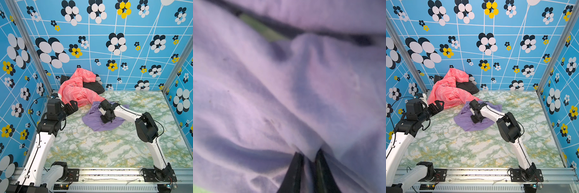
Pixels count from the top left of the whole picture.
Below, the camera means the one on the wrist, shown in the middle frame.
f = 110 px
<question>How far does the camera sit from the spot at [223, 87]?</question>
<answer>8.7 centimetres</answer>
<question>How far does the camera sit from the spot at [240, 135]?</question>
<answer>9.9 centimetres</answer>
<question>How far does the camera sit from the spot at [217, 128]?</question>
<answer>10.2 centimetres</answer>
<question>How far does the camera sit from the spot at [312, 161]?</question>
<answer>7.9 centimetres</answer>
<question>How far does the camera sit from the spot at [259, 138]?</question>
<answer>9.6 centimetres</answer>
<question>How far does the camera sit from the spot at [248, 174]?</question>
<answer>10.8 centimetres</answer>
